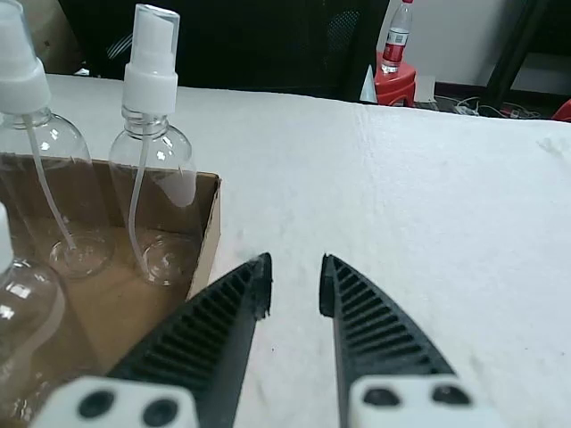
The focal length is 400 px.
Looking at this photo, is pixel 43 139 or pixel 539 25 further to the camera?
pixel 539 25

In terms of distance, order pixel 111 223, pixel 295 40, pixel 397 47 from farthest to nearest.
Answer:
pixel 397 47 → pixel 295 40 → pixel 111 223

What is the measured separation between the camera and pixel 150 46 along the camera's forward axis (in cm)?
19.1

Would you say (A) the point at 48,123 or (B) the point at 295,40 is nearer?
(A) the point at 48,123

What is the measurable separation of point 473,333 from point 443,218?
0.423 feet

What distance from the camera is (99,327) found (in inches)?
10.98

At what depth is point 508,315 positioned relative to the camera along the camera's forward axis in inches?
12.41

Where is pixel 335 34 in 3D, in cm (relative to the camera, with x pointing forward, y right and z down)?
(62.6, 6.8, -27.9)

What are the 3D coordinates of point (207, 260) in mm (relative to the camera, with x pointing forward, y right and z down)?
(289, -61, 33)

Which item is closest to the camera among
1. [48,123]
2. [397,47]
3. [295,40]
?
[48,123]

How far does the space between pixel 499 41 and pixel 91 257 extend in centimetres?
207.0

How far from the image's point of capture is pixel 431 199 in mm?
418

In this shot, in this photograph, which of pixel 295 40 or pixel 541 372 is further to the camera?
pixel 295 40

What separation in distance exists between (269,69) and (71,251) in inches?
18.27

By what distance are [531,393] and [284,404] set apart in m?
0.165

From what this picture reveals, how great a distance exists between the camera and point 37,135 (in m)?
0.221

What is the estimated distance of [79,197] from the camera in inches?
10.49

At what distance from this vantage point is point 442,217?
397 mm

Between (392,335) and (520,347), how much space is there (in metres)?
0.254

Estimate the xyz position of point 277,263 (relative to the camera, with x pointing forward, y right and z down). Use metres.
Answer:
(0.333, -0.012, 0.041)

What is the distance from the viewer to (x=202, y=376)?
3.46 inches

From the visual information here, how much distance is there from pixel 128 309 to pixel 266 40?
47.4 centimetres

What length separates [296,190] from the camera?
40.5 cm
